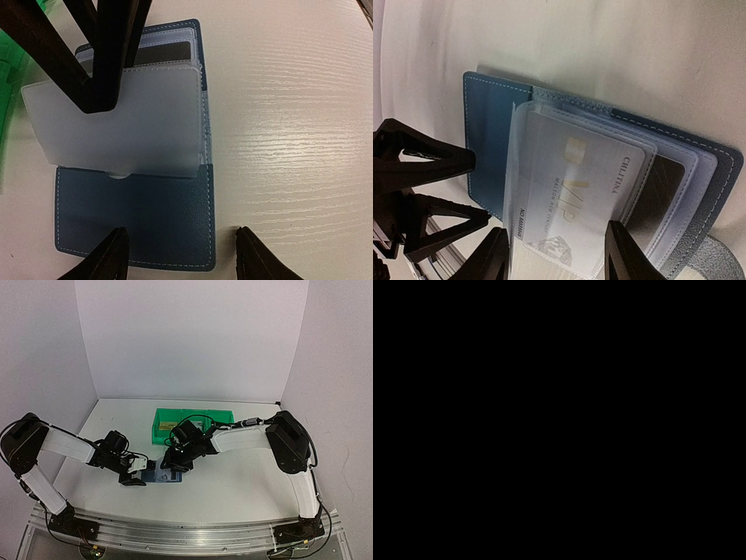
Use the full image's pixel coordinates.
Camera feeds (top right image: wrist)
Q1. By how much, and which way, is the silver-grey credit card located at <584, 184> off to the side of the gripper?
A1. Right by 15mm

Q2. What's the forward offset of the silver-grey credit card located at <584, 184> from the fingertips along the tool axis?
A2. Approximately 15mm

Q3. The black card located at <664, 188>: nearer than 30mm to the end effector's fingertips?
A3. No

